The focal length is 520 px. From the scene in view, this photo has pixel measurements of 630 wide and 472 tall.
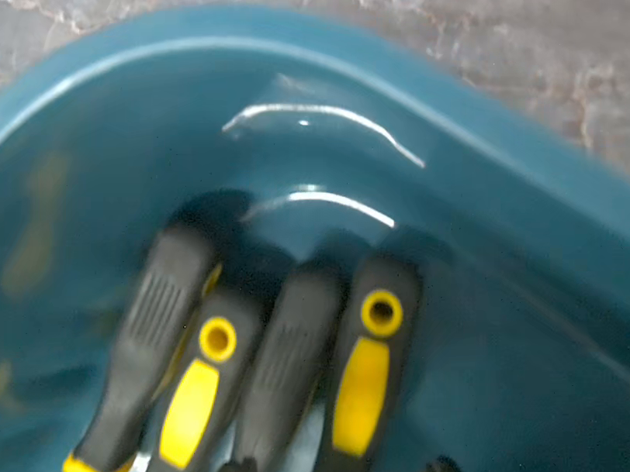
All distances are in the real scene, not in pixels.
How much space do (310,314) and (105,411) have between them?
0.164 ft

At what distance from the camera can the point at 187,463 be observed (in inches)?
4.65

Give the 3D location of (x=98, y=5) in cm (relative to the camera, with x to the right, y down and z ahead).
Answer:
(-6.0, -6.0, 14.2)

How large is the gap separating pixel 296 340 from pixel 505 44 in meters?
0.080

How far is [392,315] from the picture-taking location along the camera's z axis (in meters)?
0.109

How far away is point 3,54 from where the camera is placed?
149 mm

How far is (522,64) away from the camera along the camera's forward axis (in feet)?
0.388

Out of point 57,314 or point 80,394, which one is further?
point 80,394

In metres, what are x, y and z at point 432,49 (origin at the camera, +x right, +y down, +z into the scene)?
(0.029, -0.043, 0.123)

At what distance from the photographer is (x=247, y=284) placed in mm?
122

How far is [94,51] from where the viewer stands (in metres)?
0.068

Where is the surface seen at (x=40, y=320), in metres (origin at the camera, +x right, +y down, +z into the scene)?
(-0.052, 0.014, 0.103)

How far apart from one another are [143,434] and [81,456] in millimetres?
13

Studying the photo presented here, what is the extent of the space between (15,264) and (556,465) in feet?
0.364

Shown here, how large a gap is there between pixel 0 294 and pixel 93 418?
0.042 m

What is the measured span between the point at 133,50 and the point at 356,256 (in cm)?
6.8

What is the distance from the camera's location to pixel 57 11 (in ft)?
0.477

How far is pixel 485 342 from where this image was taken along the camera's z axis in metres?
0.115

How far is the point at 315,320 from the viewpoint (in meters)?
0.112
